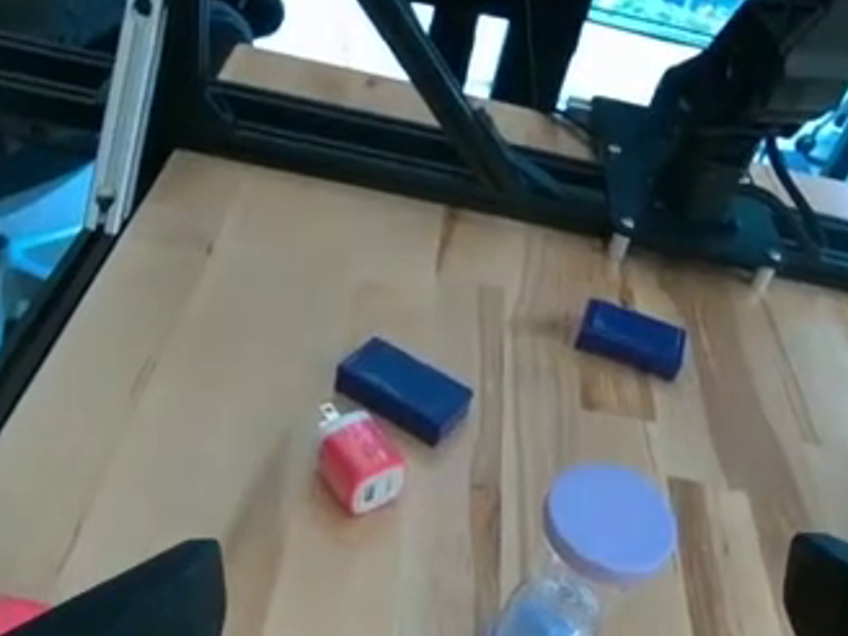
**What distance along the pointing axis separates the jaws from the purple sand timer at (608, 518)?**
15 cm

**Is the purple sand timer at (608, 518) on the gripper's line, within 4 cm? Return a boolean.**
false

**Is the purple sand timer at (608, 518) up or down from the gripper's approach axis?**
down

